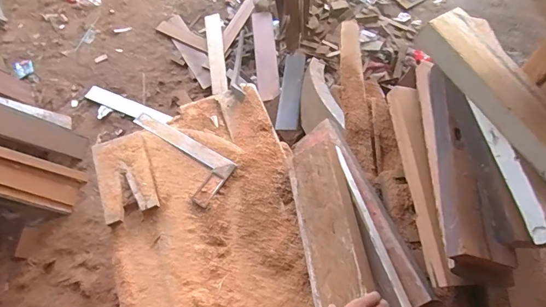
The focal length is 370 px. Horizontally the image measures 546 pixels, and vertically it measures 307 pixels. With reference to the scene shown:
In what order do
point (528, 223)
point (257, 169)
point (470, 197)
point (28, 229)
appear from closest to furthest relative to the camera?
point (528, 223)
point (470, 197)
point (257, 169)
point (28, 229)

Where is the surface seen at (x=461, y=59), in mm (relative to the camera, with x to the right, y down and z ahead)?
(299, -149, 586)

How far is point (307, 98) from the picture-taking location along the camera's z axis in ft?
4.588

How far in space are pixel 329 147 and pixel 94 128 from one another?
1.278 m

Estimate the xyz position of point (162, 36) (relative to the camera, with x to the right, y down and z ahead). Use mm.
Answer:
(-545, -581, 1825)

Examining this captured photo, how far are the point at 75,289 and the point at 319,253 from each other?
1103mm

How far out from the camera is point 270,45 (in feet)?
5.442

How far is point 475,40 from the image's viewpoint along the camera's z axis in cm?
61.5

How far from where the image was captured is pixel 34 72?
1818mm

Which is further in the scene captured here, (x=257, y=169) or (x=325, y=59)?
(x=325, y=59)

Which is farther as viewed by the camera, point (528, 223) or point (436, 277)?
point (436, 277)

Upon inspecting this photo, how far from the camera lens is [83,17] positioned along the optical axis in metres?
1.948

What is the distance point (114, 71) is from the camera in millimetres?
1749

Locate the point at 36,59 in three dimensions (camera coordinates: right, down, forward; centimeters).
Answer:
(-118.6, -47.0, 184.9)

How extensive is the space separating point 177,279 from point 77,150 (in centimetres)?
112.8

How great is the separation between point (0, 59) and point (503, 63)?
2.226 m

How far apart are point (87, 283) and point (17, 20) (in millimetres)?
1559

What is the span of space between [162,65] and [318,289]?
4.604ft

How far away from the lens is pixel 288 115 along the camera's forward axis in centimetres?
144.7

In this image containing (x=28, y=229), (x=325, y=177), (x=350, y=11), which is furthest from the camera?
(x=350, y=11)

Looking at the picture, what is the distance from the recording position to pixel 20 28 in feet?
6.623

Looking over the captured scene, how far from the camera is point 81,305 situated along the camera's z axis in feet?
4.434
